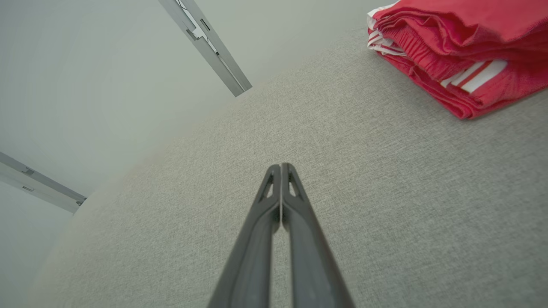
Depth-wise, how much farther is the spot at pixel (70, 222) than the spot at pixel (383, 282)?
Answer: 15.2 in
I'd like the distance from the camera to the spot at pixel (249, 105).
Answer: 14.6 in
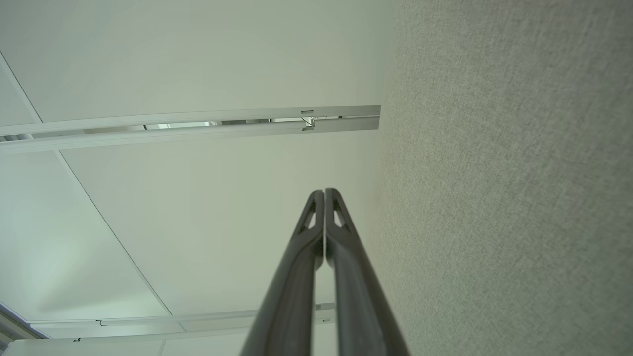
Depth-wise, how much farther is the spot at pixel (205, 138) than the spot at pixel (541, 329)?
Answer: 23.0 in
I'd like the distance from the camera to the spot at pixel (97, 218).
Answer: 33.2 in
